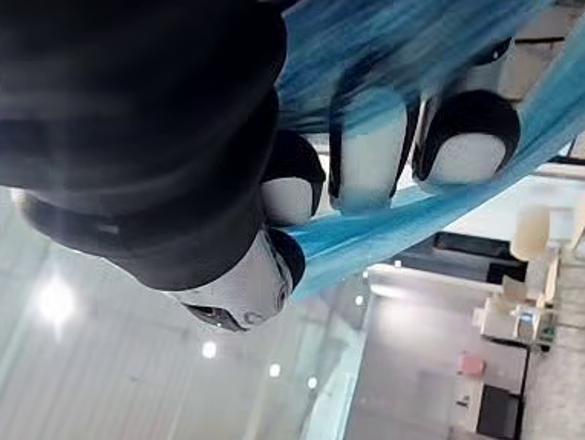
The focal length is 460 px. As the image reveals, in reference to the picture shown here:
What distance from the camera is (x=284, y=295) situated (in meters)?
0.142

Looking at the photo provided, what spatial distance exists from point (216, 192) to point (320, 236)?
7.8 cm

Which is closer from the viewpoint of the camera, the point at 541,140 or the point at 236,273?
the point at 236,273

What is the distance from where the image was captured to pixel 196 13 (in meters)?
0.052

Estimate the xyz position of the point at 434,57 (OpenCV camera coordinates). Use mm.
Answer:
(25, -29, 85)

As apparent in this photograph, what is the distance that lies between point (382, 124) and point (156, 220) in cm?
5.4

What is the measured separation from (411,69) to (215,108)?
0.142 feet

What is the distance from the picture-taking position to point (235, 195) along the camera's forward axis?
0.270 ft

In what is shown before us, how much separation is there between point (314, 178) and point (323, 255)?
6.6 cm

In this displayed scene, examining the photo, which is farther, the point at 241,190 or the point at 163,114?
the point at 241,190

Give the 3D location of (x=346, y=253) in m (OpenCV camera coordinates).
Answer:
(0.020, 0.012, 0.169)

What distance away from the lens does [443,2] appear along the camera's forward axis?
0.228 feet

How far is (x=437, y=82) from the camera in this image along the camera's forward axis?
0.091 meters

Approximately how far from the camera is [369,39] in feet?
0.264

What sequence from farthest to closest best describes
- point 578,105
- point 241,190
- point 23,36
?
1. point 578,105
2. point 241,190
3. point 23,36

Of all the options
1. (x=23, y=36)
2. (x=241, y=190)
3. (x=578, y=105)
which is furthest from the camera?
(x=578, y=105)

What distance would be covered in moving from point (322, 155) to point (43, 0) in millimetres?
75

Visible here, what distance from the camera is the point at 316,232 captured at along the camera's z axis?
0.143 m

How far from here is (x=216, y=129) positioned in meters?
0.067

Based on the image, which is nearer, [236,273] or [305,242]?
[236,273]

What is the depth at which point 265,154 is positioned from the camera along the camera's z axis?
8.6cm

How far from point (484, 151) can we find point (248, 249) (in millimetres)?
57

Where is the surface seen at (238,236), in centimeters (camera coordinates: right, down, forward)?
(-1.1, 0.3, 9.4)
